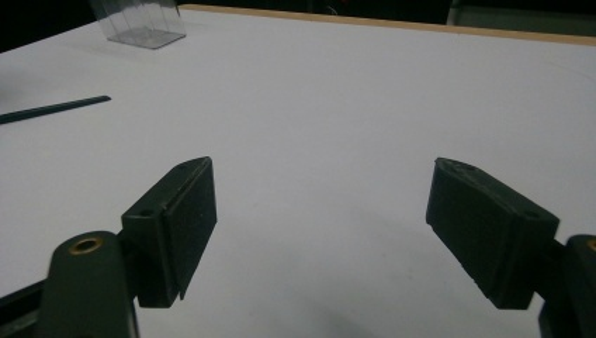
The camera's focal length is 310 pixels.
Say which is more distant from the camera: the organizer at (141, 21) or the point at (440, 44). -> organizer at (141, 21)
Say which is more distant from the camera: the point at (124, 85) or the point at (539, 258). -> point at (124, 85)
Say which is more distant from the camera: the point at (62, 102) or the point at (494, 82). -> point at (62, 102)
